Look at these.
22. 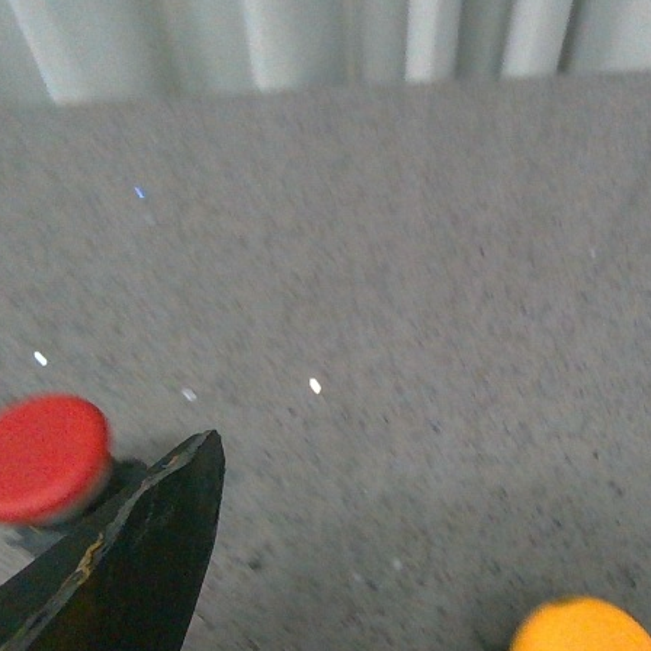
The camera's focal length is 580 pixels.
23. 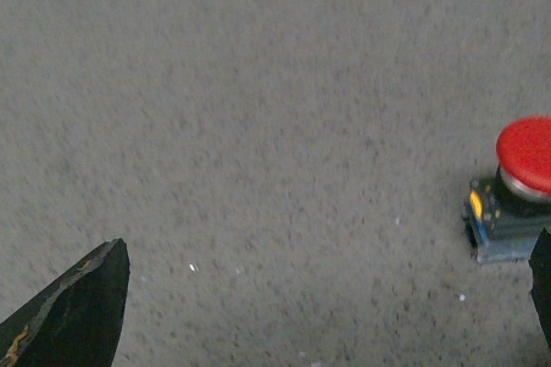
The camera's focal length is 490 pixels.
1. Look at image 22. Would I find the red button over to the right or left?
Left.
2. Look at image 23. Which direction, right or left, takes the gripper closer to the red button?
Right.
